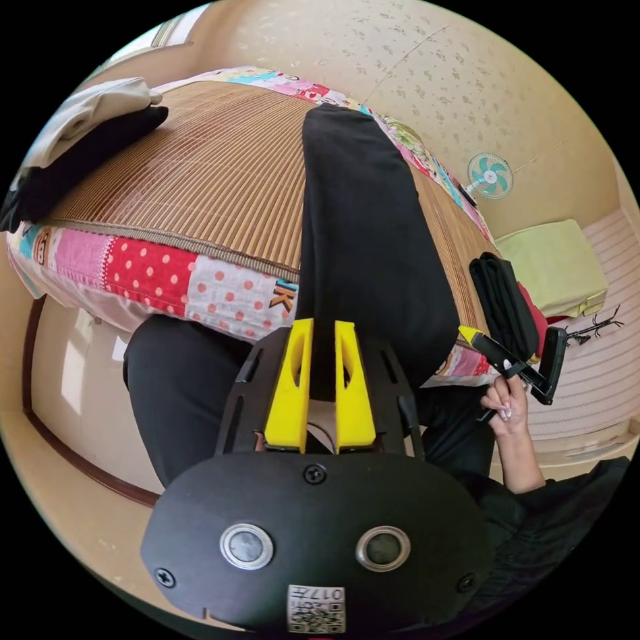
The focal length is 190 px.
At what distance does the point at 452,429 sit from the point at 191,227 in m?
0.77

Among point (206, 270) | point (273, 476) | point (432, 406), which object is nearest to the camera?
point (273, 476)

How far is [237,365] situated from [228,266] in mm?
121

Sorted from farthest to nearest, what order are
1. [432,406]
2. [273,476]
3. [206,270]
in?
[432,406] > [206,270] > [273,476]

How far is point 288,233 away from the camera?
0.779 feet

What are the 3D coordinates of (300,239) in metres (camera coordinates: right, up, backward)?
(-0.027, 0.108, -0.243)

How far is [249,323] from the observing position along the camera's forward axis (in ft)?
0.71

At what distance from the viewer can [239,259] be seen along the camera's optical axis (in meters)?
0.20

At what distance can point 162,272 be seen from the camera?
17.0cm

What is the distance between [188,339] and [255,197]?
21.5 cm

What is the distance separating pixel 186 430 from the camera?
5.93 inches

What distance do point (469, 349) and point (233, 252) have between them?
54.8 centimetres

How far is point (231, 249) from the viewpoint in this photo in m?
0.20

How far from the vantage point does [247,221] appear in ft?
0.71

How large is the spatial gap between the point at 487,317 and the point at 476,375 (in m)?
0.21

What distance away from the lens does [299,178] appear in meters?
0.29

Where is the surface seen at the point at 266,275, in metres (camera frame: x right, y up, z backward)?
(-0.063, 0.052, -0.213)

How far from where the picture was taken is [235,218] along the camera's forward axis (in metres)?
0.21

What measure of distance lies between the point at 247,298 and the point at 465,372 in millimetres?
550

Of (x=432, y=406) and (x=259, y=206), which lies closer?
(x=259, y=206)

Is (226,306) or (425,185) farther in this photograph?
(425,185)

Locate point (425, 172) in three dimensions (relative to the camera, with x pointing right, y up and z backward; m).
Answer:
(0.563, 0.805, -0.752)

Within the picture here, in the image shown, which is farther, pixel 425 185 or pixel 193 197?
pixel 425 185
